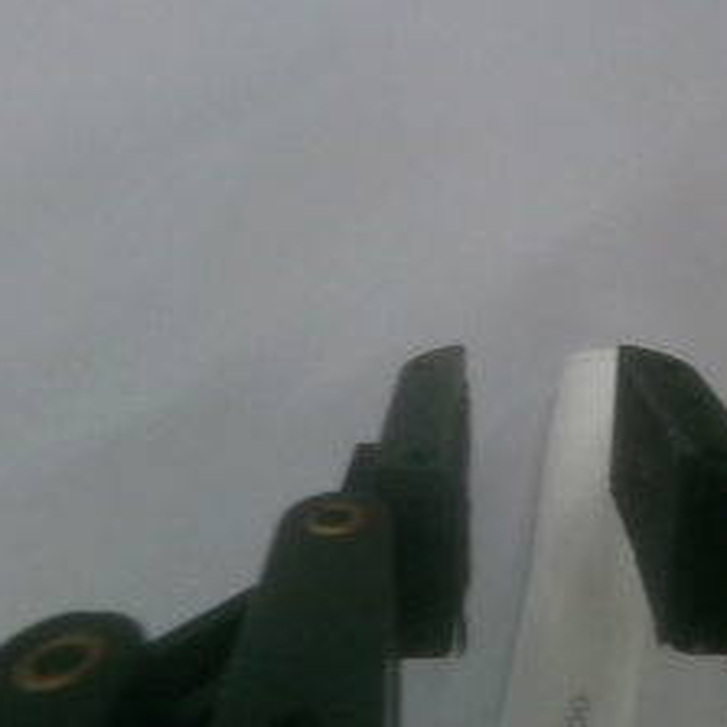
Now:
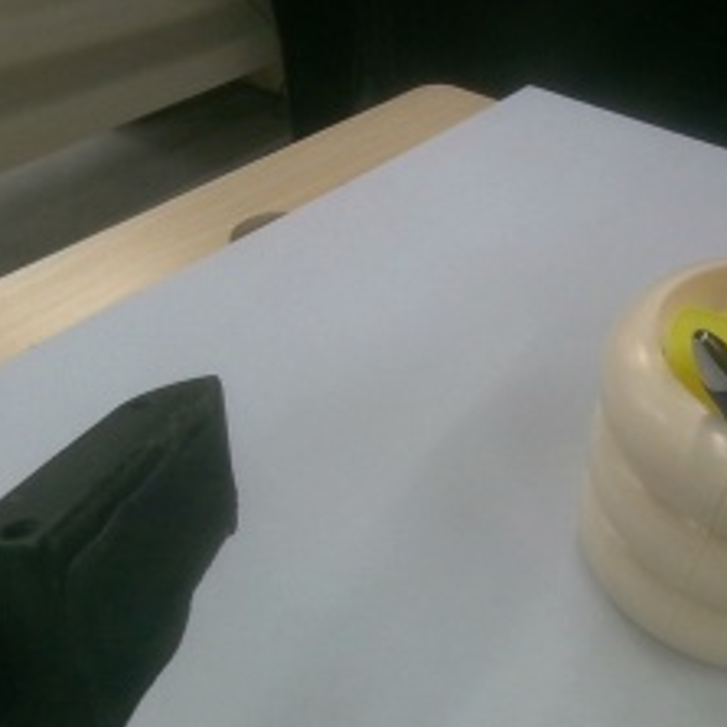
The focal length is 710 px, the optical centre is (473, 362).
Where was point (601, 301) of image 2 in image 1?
out of view
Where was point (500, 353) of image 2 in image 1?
[654, 126]
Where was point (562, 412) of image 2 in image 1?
out of view
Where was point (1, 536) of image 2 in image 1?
on the gripper
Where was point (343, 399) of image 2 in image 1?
[380, 149]
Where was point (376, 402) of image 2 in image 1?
[437, 168]
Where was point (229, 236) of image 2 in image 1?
out of view
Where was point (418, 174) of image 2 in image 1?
out of view
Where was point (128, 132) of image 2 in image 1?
out of view
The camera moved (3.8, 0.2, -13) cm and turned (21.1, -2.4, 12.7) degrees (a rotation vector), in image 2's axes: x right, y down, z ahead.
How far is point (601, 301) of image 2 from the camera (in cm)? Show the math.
In image 1: out of view, so can't triangulate
Depth by eye ~ 36.4 cm
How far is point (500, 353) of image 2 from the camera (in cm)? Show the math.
In image 1: (654, 126)
Lens distortion: small
Corrected for the turn = (654, 126) rotated by (-21.1, 2.4, -12.7) degrees = (649, 358)
Parallax in x = 649 - 500 = 149 px
Pixels from centre = 649 - 473 = 176 px
Depth = (focal length * move right - pixels from centre * move ahead) / parallax = (710 * 3.8 - 176 * (-13)) / 149 = (2698 - (-2288)) / 149 = 4986 / 149 = 33.5 cm
